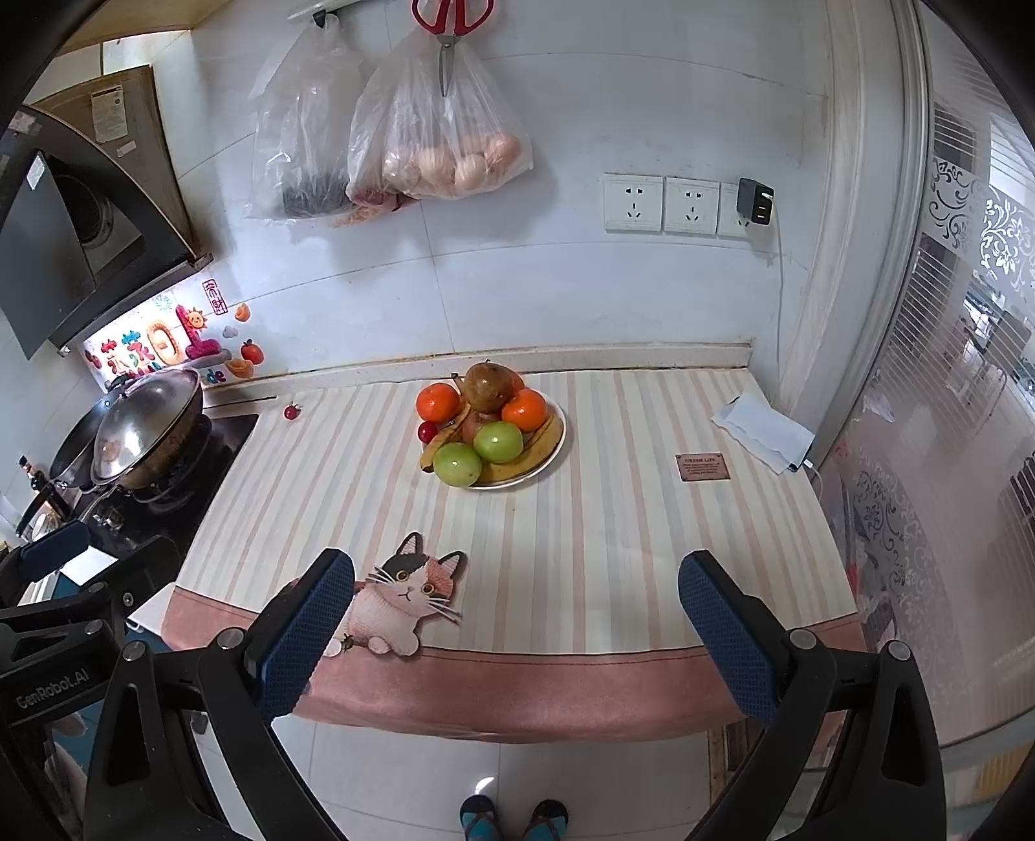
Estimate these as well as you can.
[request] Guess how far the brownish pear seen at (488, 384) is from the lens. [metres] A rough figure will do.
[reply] approx. 0.51 metres
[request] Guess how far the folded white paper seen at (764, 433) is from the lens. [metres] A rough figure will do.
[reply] approx. 0.54 metres
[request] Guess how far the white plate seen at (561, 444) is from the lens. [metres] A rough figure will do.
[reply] approx. 0.54 metres
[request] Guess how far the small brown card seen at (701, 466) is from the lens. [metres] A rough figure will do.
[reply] approx. 0.53 metres
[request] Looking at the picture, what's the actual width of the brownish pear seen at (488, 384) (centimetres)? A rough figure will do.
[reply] approx. 7 centimetres
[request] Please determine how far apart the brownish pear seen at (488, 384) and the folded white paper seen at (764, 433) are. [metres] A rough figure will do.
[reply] approx. 0.42 metres
